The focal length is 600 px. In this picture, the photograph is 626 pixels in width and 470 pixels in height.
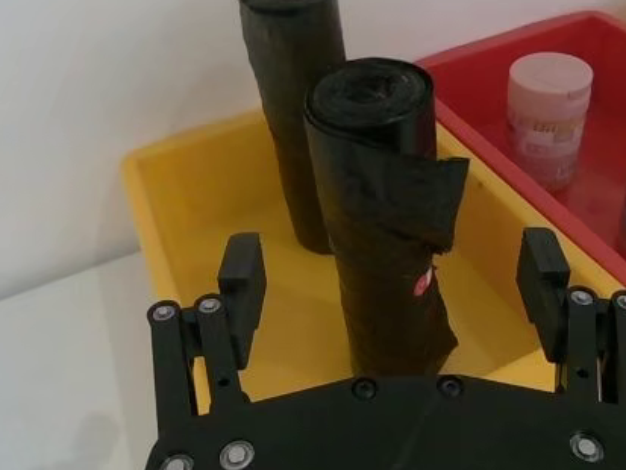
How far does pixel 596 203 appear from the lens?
0.385 metres

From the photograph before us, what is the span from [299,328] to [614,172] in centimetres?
24.9

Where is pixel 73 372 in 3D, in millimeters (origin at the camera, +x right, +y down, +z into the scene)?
(-133, 76, 352)

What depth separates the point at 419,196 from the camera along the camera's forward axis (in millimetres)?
193

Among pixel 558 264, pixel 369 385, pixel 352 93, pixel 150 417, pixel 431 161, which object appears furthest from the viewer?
pixel 150 417

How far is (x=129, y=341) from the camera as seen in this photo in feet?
1.194

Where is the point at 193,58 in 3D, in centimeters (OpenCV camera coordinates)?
(-7.0, -10.5, 35.6)

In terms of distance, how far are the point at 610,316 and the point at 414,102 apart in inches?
3.65

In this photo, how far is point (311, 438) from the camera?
11.1cm

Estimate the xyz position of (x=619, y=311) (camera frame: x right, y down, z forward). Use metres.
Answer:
(0.075, 0.019, 0.141)

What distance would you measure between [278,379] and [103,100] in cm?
18.8

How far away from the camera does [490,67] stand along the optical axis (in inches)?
16.57

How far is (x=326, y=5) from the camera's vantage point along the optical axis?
0.896 ft

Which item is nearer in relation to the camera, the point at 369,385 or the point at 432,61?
the point at 369,385

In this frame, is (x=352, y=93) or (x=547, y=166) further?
(x=547, y=166)

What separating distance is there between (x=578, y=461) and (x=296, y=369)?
23.7cm

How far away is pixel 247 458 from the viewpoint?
109 millimetres

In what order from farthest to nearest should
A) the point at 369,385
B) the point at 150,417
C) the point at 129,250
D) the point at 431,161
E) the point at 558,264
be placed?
the point at 129,250, the point at 150,417, the point at 431,161, the point at 558,264, the point at 369,385

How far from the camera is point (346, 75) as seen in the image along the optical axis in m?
0.215

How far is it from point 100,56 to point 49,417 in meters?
0.195

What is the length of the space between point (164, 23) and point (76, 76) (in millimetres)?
57

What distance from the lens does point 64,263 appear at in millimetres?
415

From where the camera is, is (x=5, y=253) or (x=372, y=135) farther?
(x=5, y=253)
